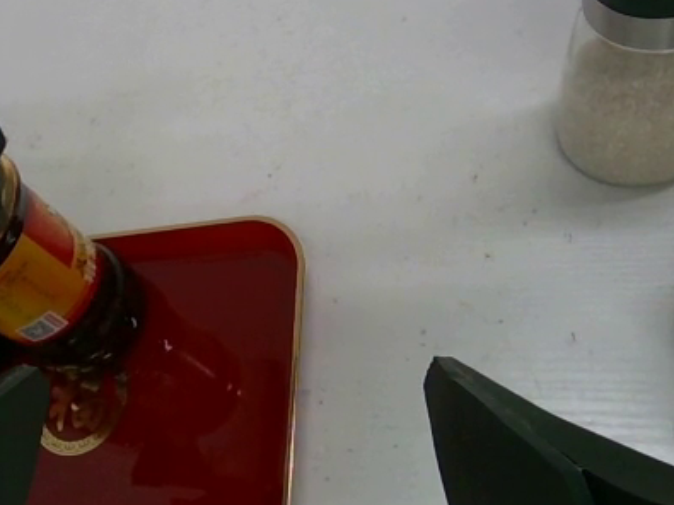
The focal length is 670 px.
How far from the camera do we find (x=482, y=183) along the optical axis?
1.040 ft

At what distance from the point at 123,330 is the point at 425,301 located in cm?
14.1

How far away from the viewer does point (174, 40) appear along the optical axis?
417 mm

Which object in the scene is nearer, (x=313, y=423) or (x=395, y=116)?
(x=313, y=423)

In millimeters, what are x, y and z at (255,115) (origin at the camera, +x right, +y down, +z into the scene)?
(-46, -75, 371)

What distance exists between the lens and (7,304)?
0.254m

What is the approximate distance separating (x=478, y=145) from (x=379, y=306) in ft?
0.299

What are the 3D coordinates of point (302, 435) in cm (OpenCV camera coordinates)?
(-1.5, 7.8, 28.1)

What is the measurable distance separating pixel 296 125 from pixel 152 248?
100 millimetres

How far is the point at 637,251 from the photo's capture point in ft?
0.934

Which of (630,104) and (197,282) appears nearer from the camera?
(630,104)

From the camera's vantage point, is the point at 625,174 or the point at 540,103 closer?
the point at 625,174

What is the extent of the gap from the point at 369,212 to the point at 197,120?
124mm

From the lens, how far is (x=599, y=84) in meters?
0.264

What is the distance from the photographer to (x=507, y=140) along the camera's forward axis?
32.4 cm

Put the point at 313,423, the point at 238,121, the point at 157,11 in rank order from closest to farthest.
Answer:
1. the point at 313,423
2. the point at 238,121
3. the point at 157,11

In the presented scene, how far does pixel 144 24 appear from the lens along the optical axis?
1.420 feet

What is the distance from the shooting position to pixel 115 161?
383 mm

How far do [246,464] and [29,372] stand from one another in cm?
16.2

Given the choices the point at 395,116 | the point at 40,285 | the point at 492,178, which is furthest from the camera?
the point at 395,116

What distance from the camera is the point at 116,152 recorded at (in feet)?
1.266

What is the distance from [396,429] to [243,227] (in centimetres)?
11.8

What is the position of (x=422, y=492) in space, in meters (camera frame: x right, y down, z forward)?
(0.033, 0.093, 0.260)
